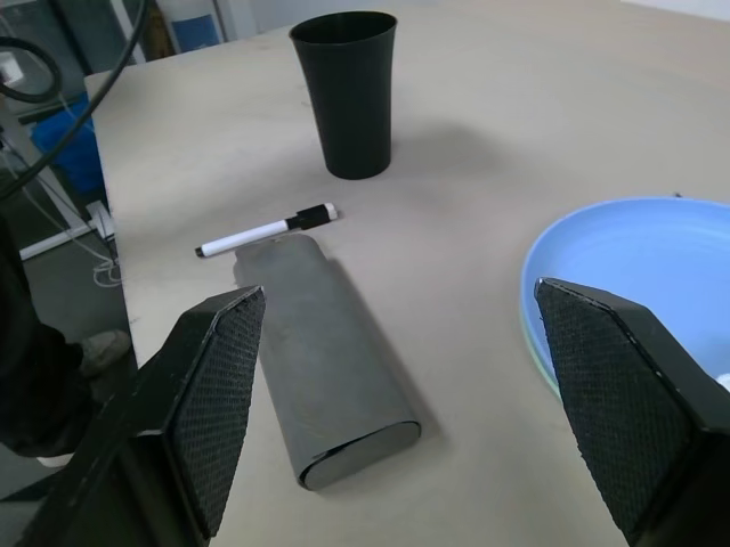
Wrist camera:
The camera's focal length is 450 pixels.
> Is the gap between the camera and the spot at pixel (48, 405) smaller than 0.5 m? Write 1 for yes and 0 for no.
0
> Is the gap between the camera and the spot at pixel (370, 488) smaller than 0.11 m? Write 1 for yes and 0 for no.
0
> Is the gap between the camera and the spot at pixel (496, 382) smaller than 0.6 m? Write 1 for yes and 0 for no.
1
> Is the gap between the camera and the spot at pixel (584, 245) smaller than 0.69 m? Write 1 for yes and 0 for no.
1
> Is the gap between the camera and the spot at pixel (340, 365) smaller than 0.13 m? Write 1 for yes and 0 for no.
0
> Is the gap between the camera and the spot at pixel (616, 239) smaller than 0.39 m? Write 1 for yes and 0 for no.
1
